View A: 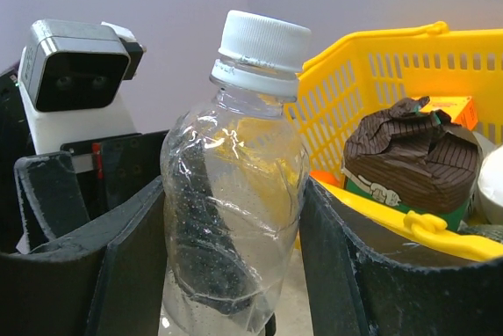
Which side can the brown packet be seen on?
right

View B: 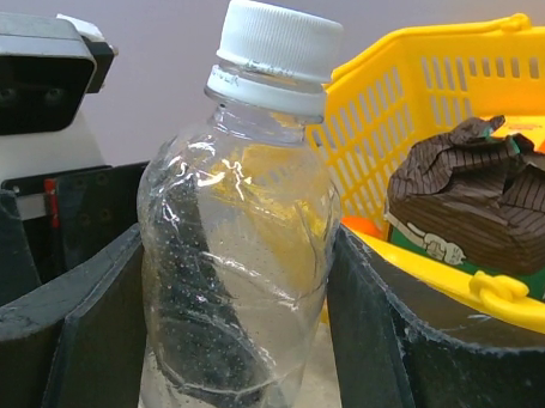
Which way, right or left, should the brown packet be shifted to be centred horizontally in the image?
left

